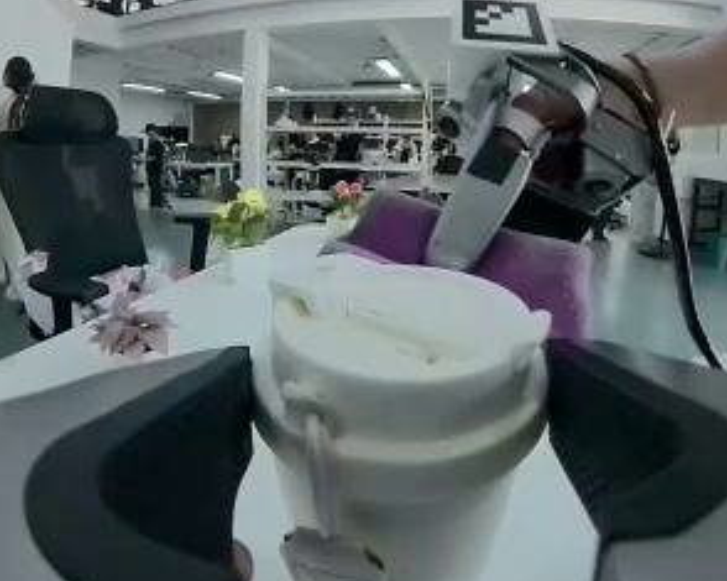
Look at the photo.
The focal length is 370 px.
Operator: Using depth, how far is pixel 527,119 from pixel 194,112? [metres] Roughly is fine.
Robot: around 8.83 metres
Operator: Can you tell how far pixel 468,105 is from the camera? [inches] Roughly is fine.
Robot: around 8 inches
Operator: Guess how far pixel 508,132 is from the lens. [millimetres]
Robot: around 173 millimetres
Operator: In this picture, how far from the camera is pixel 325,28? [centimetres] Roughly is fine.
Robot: around 363 centimetres
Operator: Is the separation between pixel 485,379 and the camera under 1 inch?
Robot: no
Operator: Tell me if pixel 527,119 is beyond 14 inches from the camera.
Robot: no
